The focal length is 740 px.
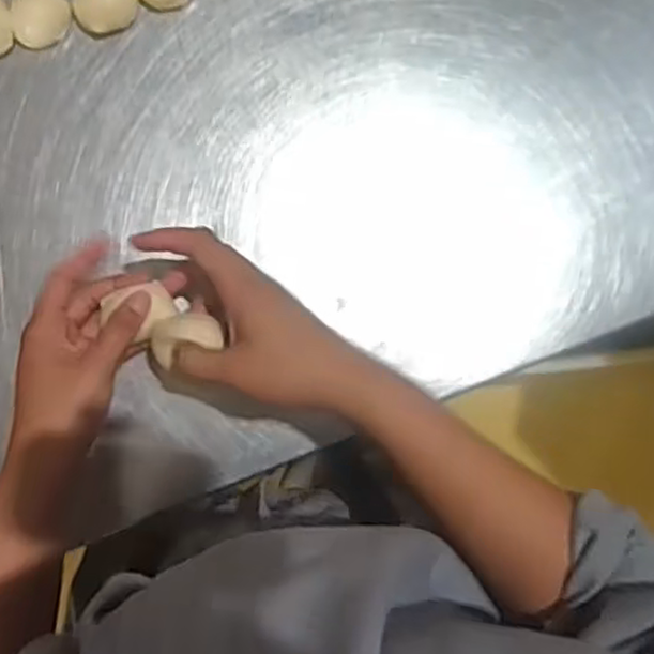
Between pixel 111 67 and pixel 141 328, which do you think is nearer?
pixel 141 328

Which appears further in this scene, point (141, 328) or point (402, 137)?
point (402, 137)

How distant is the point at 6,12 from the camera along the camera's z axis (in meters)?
0.497

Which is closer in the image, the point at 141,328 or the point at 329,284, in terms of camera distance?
the point at 141,328

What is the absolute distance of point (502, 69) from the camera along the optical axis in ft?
1.770

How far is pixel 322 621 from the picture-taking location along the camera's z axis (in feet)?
0.846

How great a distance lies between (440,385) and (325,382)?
0.518 ft

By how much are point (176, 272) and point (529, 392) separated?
99.7 centimetres

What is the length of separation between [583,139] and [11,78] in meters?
0.423

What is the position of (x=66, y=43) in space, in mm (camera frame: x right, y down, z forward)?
(-188, -207, 514)

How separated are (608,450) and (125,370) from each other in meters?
1.075

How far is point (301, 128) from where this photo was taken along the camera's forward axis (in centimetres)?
53.4

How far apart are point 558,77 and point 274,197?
23.3 centimetres

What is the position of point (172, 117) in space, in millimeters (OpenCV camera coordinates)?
(-112, -155, 527)

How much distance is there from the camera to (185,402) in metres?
0.521

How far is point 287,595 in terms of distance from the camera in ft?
0.895

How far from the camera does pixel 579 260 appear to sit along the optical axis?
21.36 inches

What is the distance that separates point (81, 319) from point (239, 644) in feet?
0.961

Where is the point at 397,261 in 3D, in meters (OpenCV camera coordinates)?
(0.052, -0.051, 0.543)

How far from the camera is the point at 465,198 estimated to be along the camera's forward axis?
1.774 feet

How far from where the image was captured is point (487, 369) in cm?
54.6
